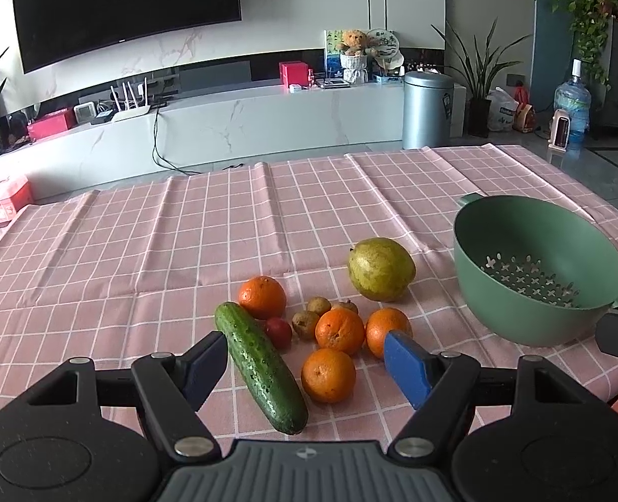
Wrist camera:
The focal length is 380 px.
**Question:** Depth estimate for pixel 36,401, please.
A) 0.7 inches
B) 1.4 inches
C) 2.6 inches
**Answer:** C

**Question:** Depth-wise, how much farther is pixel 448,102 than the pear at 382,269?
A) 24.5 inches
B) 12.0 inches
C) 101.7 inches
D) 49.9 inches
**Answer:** D

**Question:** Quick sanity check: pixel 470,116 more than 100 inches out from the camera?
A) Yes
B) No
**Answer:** B

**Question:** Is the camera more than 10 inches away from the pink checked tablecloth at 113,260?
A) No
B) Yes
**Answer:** B

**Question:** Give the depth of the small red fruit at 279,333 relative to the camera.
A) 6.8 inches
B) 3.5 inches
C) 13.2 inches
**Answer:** C

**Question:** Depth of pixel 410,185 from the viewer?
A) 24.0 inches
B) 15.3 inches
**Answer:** A

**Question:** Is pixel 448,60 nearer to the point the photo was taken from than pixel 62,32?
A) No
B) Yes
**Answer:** A

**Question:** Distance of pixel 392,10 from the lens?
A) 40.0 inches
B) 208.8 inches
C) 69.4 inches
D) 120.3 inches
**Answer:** C

